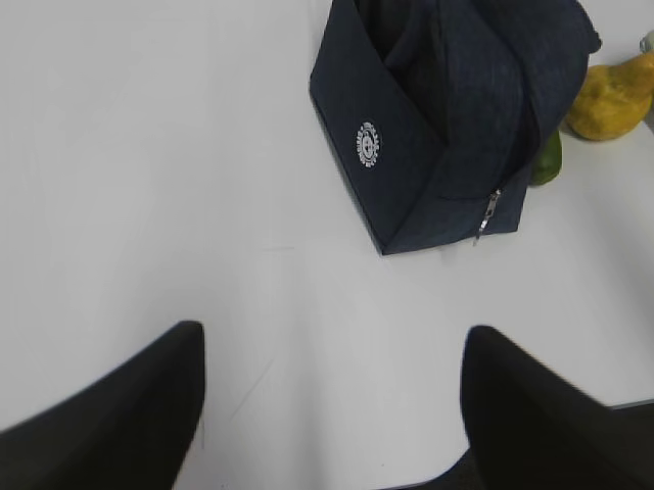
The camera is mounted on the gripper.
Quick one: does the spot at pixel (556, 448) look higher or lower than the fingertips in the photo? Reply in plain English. The spot at pixel (556, 448) is lower in the photo.
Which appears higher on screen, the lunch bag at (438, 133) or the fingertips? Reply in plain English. In the picture, the lunch bag at (438, 133) appears higher than the fingertips.
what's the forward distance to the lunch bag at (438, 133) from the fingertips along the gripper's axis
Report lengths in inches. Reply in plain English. The approach depth from the fingertips to the lunch bag at (438, 133) is about 3.9 in.
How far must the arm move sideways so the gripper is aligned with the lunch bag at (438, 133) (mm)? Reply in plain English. To line the gripper up with the lunch bag at (438, 133), it needs to move 41 mm to the right.
